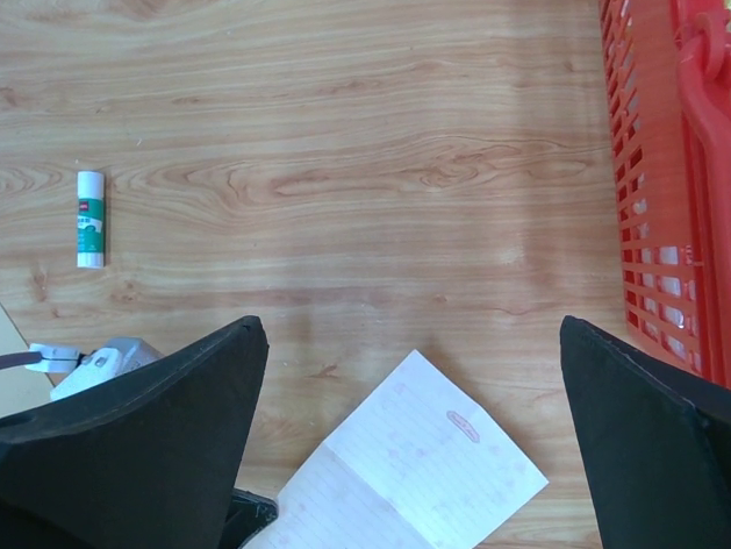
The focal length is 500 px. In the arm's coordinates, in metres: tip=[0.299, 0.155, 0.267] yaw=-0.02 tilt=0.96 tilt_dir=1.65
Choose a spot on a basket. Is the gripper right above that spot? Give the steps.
Basket: pixel (709, 223)
Where the gripper would land: (453, 315)
Error right in the image ≈ 0.099 m
Error up in the image ≈ 0.033 m
Image right, in the arm's axes = (cos(yaw), sin(yaw)) = (cos(-0.02), sin(-0.02)) = (1.000, -0.020)
Image up, in the arm's axes = (-sin(yaw), cos(yaw)) = (0.020, 1.000)
Move = error right × image right + error up × image up = 0.099 × (1.000, -0.020) + 0.033 × (0.020, 1.000) = (0.100, 0.031) m
Goal = tip + move = (0.299, 0.155) + (0.100, 0.031) = (0.399, 0.186) m
Length of the move = √(0.100² + 0.031²) = 0.105 m
Lined up (within 0.02 m)? 0.105 ≥ 0.02, so no
